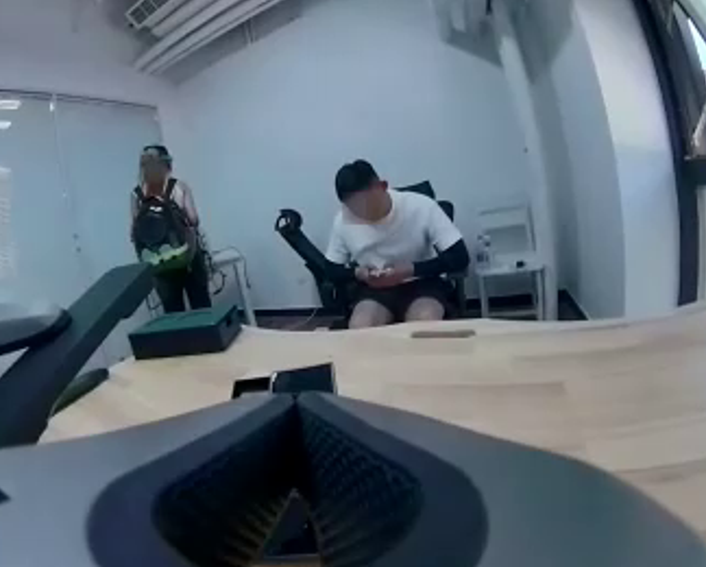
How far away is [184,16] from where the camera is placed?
1905mm

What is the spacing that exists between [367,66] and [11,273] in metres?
3.070

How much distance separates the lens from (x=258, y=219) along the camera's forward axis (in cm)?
283.9

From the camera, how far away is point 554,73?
1419mm

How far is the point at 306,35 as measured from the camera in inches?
86.51

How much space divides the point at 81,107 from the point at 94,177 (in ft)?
2.121

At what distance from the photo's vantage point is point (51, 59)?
1.626 m

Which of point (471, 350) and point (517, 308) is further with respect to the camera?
point (517, 308)

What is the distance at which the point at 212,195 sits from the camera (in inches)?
115.21

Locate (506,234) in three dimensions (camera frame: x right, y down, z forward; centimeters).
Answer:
(104.7, -30.9, 216.1)

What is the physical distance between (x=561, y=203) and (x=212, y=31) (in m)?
2.935

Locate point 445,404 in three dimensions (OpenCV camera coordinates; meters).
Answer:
(0.116, 0.151, 0.408)

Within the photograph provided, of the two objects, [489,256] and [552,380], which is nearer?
[552,380]

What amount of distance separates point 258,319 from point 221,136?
5.883 feet

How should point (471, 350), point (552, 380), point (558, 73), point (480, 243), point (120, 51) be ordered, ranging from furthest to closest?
point (120, 51) > point (480, 243) > point (558, 73) > point (471, 350) > point (552, 380)

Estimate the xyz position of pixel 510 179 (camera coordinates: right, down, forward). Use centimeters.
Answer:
(108.6, -66.9, 209.4)

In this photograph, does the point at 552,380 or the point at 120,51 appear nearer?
the point at 552,380

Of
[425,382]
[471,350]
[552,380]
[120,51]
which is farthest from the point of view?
[120,51]

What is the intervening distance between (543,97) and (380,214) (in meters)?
1.302

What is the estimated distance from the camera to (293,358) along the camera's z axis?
60.3 cm

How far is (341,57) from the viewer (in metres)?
2.178

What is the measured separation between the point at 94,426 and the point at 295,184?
2.449 meters

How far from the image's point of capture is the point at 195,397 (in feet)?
1.647
